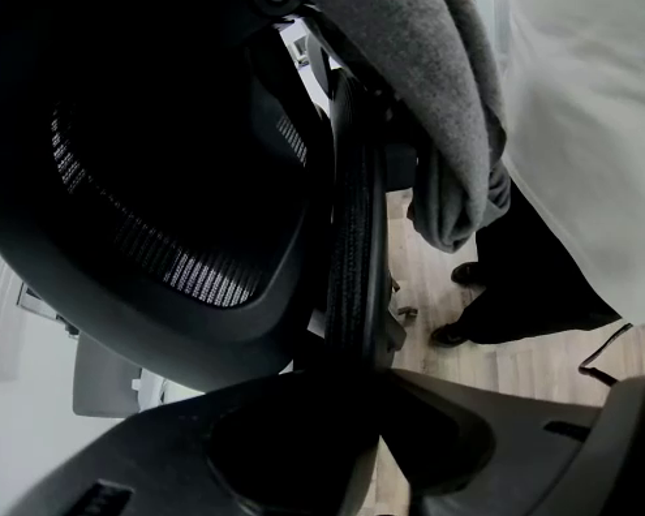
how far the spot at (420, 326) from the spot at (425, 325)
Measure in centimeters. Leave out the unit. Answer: 3.1
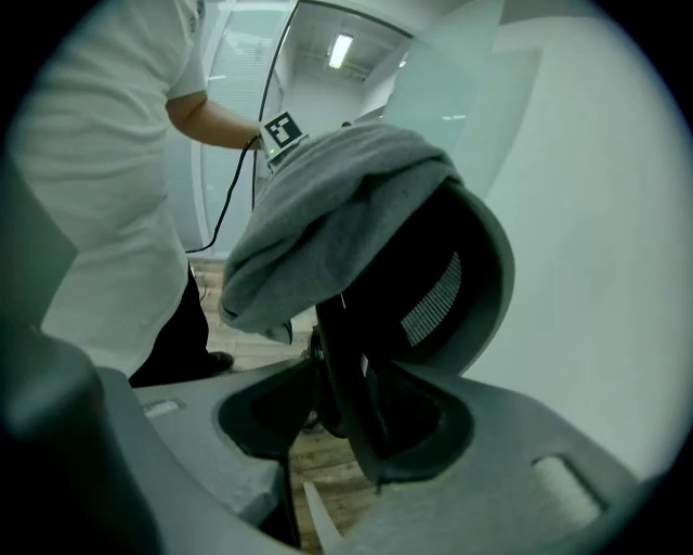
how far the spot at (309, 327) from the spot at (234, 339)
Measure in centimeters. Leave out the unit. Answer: 61.8
